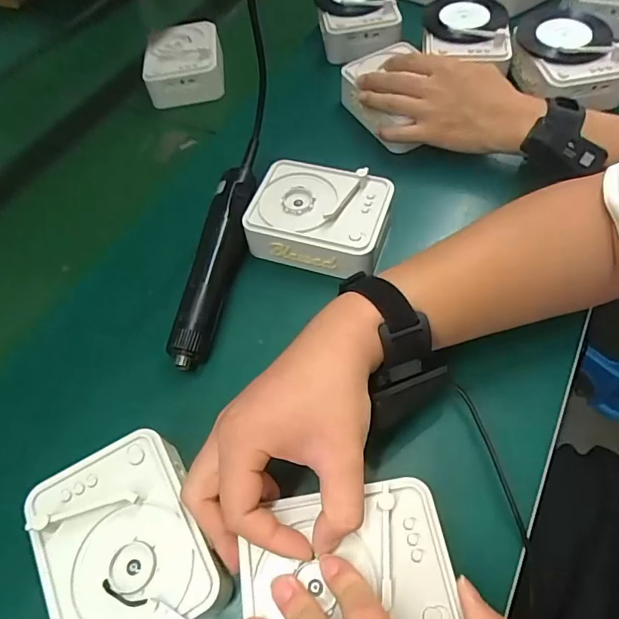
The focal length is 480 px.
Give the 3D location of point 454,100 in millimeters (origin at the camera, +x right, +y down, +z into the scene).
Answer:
(145, -209, 474)

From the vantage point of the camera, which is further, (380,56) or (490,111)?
(380,56)

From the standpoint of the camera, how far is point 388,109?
49.9 cm

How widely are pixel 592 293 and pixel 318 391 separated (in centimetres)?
24.1

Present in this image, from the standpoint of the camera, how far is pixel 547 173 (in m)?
0.466

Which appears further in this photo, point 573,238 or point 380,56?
point 380,56

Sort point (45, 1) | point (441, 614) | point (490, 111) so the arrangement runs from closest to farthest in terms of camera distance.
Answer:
1. point (441, 614)
2. point (490, 111)
3. point (45, 1)

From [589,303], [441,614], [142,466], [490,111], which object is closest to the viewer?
[441,614]

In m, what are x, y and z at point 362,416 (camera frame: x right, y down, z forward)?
(0.032, 0.065, 0.288)

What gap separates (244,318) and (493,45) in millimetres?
426

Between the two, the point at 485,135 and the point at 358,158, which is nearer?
the point at 485,135

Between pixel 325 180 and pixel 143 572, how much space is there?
13.81 inches

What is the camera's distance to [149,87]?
2.011 ft

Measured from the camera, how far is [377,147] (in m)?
0.551

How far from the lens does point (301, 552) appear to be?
28.2 centimetres

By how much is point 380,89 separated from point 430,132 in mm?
74

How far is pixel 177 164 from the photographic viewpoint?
57.2 centimetres

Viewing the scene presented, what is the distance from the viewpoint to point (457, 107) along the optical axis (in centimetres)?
47.5

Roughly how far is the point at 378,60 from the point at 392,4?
12.1 centimetres

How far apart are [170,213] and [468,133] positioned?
341mm

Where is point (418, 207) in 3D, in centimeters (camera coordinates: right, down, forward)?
(12.1, -11.3, 52.7)

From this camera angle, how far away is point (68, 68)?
2.637 ft

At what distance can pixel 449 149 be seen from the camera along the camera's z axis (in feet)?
1.653
